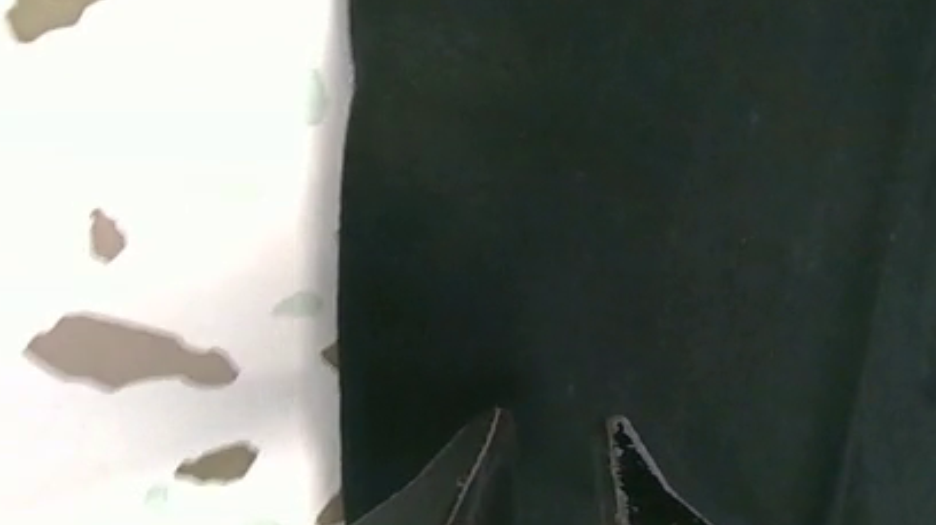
**Question:** Gripper needs to go left or right to reach the black cloth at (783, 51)?
1. left
2. right
**Answer:** 2

**Question:** How far ahead of the fingertips is the black cloth, measured along the gripper's pointing direction?
1. 5.2 centimeters
2. 7.7 centimeters
**Answer:** 2

